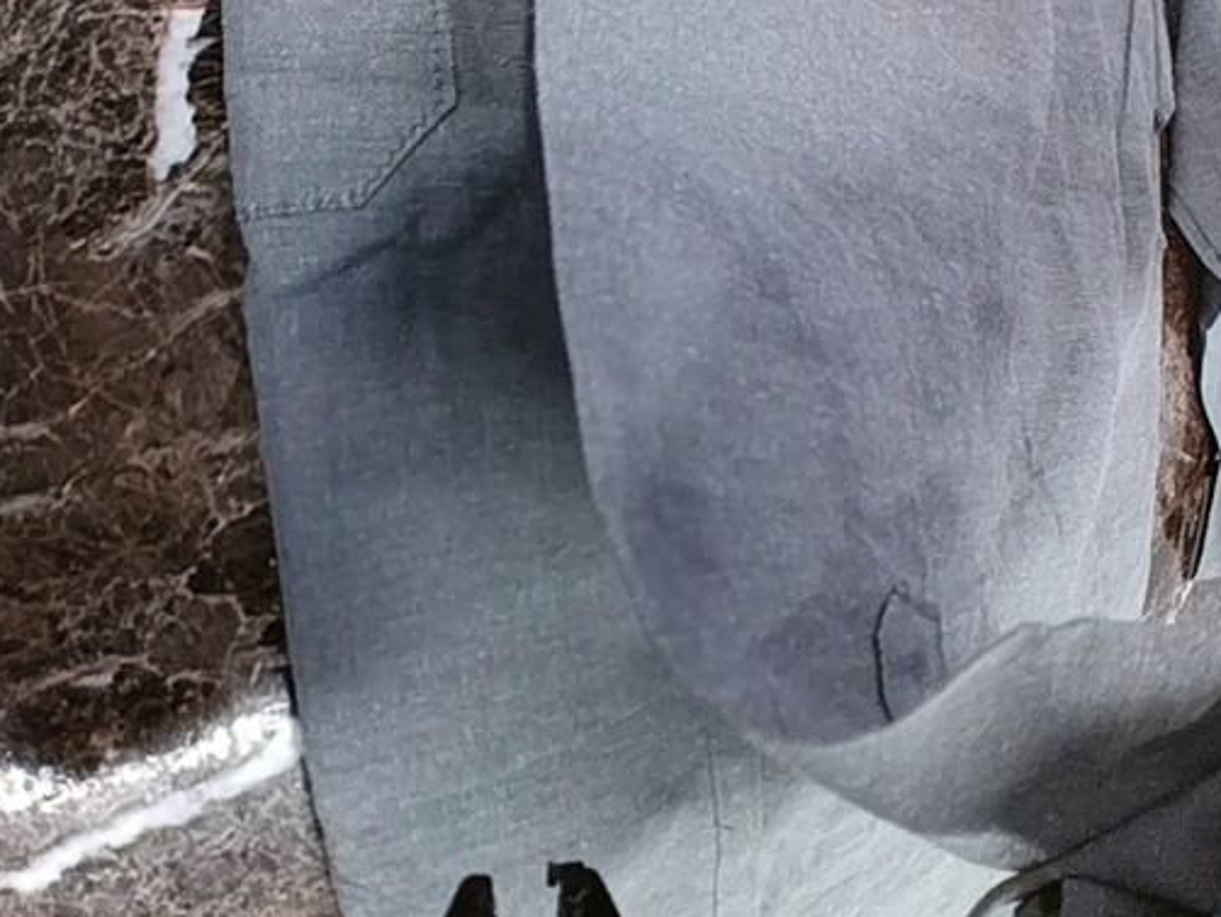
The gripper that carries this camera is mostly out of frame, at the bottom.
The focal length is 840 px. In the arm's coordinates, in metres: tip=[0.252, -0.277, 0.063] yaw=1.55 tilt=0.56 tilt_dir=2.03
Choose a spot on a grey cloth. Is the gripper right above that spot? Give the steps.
Grey cloth: pixel (842, 120)
Going straight down, the gripper lands at: (401, 757)
Gap right in the picture ≈ 0.098 m
Gap up in the picture ≈ 0.110 m
Picture right, in the arm's axes = (cos(yaw), sin(yaw)) = (cos(1.55), sin(1.55)) = (0.021, 1.000)
Picture up, in the arm's axes = (-sin(yaw), cos(yaw)) = (-1.000, 0.021)
Move = gap right × picture right + gap up × picture up = 0.098 × (0.021, 1.000) + 0.110 × (-1.000, 0.021) = (-0.108, 0.100) m
New position = tip + move = (0.252, -0.277) + (-0.108, 0.100) = (0.144, -0.177) m
Distance to move = √((-0.108)² + 0.100²) = 0.147 m
Lined up (within 0.02 m)? 0.147 ≥ 0.02, so no
